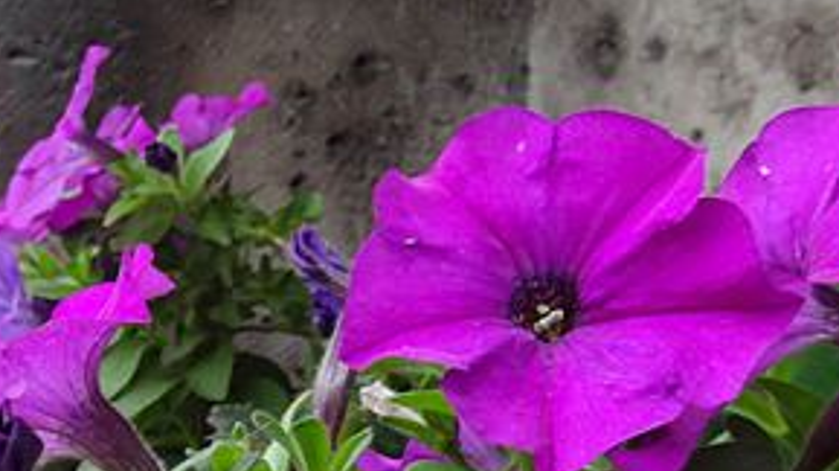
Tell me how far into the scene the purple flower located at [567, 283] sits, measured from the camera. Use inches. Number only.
16.4

